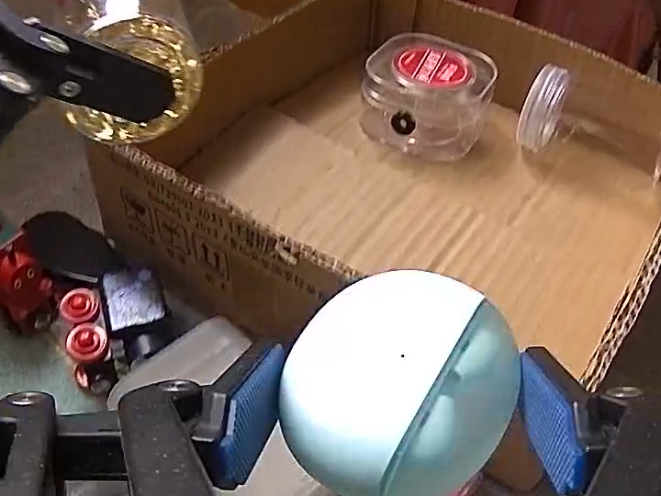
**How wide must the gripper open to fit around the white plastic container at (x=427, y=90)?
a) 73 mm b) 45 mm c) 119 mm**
a)

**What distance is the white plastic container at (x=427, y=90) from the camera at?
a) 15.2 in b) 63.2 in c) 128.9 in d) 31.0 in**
a)

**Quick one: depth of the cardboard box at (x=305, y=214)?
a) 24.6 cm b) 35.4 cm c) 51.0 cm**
b)

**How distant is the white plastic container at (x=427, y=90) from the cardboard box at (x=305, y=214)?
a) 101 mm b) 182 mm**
a)

